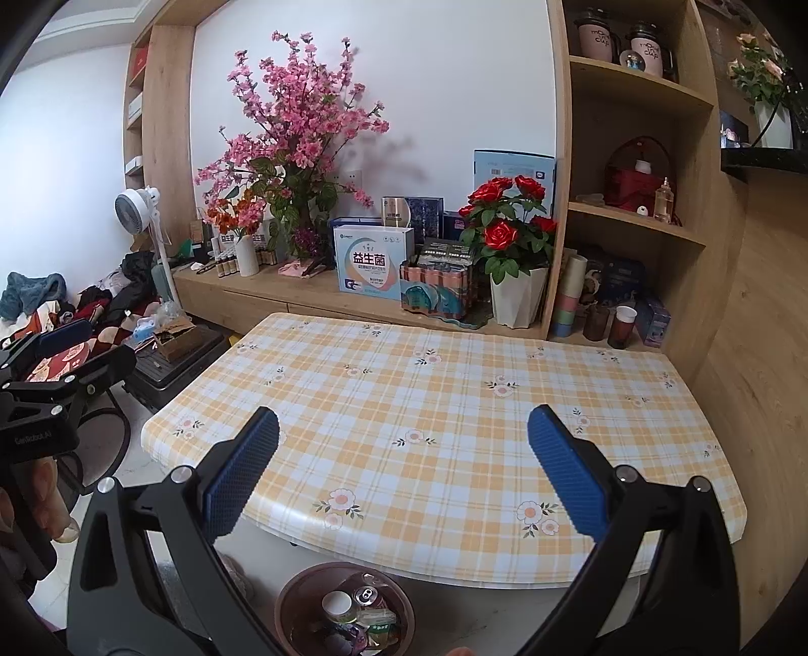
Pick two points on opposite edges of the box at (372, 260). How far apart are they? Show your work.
True size: about 24.6 cm
Endpoints: (370, 296), (375, 225)
Size in pixels = sqrt((375 - 370)^2 + (296 - 225)^2) = 71 px
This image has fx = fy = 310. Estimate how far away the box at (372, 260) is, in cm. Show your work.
Distance from the camera = focal length * true size / size in pixels = 310 * 24.6 / 71 = 107.4 cm
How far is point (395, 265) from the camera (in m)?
0.989
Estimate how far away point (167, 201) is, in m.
1.510
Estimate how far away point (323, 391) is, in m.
0.602
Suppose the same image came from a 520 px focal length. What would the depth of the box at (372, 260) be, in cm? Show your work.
Distance from the camera = focal length * true size / size in pixels = 520 * 24.6 / 71 = 180.2 cm
